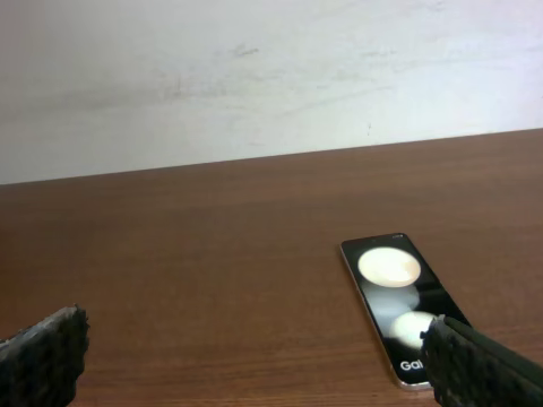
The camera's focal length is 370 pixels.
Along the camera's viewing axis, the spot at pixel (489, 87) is 56.7 centimeters out.
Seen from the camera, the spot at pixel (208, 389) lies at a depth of 26.7 centimeters.
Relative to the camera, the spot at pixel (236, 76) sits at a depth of 56.1 centimeters.
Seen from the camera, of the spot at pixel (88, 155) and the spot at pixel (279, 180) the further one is the spot at pixel (88, 155).
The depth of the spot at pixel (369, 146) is 61.5 centimeters.
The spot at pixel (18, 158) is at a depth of 63.4 centimeters.
